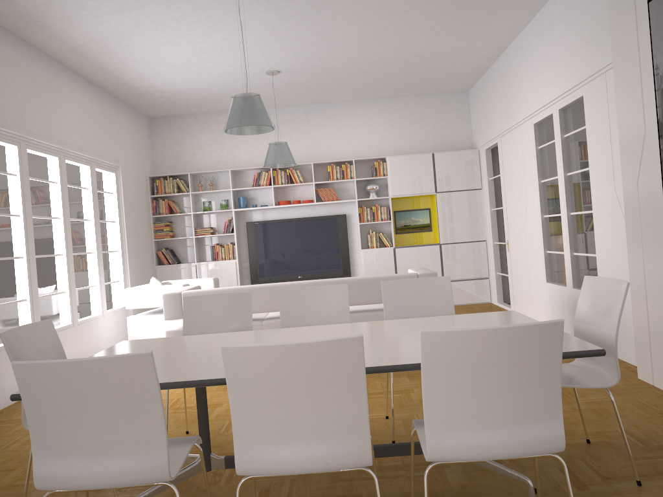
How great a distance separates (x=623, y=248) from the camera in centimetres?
475

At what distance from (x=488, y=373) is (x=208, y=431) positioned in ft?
5.30

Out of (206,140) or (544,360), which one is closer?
(544,360)

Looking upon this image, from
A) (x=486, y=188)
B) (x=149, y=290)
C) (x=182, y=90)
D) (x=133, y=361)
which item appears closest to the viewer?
(x=133, y=361)

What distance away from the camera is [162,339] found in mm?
3460

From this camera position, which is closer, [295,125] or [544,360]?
[544,360]

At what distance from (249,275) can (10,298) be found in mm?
4543

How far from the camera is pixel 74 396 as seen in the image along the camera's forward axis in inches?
75.4

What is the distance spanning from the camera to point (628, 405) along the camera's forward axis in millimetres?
3760

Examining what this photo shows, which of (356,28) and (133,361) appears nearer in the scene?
(133,361)

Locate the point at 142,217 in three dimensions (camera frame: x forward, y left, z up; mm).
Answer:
(8877, 2928, 300)

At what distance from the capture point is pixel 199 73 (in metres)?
7.41

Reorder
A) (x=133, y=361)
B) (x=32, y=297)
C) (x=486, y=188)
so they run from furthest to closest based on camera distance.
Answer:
(x=486, y=188) → (x=32, y=297) → (x=133, y=361)

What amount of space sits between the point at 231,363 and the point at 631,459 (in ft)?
6.42

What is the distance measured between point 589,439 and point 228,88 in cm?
670

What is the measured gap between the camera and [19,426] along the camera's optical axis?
14.5 ft

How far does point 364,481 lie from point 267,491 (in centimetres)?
50

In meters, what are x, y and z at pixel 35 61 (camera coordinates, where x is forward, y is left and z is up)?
(6.02, 3.10, 1.84)

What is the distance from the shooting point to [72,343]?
20.7 ft

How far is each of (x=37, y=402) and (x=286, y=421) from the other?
2.78 feet

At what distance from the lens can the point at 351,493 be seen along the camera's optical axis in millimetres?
2800

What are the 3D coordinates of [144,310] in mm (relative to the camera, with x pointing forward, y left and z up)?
(8631, 2818, -1120)

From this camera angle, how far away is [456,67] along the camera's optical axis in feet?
26.6
